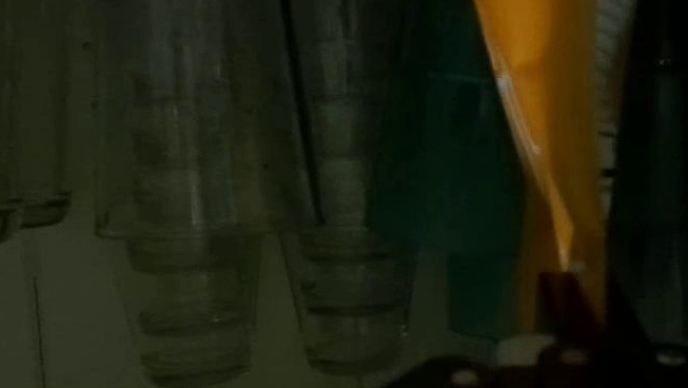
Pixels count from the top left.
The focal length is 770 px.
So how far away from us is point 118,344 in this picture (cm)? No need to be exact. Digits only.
42
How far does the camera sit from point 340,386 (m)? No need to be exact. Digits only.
0.43
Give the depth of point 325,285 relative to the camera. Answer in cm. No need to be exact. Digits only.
39
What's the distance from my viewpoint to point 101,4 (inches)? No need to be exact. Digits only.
14
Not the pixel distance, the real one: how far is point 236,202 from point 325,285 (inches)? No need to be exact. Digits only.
3
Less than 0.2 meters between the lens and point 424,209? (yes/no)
No
